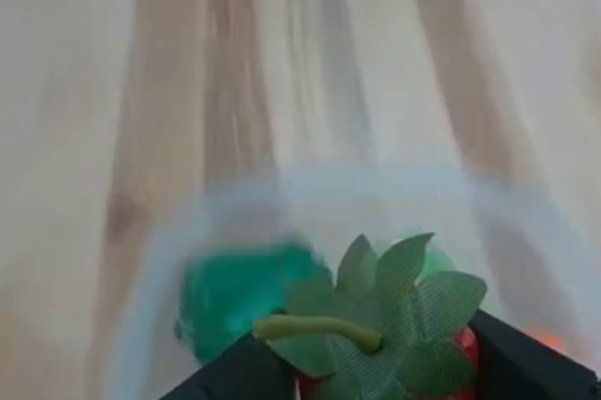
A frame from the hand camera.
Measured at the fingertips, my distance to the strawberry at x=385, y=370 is 1.0 inches.
